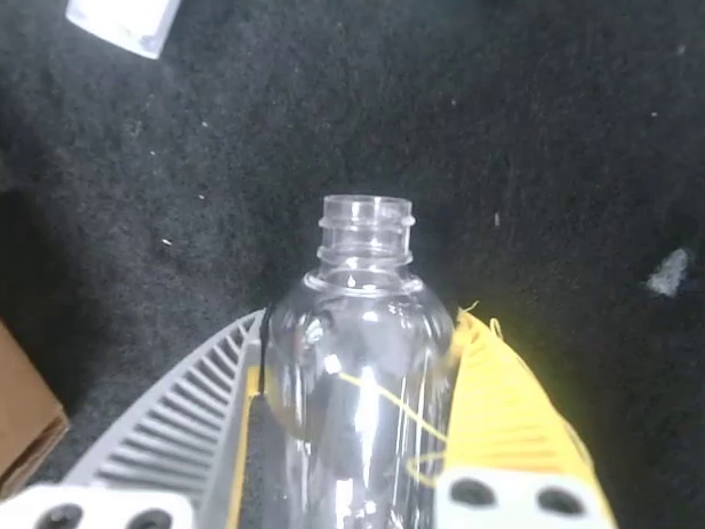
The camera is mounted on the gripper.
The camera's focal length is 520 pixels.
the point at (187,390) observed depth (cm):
9.8
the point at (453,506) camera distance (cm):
7.2
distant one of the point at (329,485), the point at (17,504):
point at (329,485)
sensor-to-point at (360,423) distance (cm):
10.2
